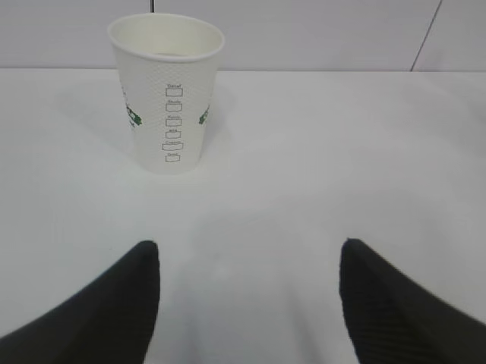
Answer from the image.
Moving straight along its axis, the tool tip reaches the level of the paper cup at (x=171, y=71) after 16.3 centimetres.
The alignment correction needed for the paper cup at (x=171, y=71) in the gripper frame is 5.4 centimetres to the left and 4.7 centimetres up.
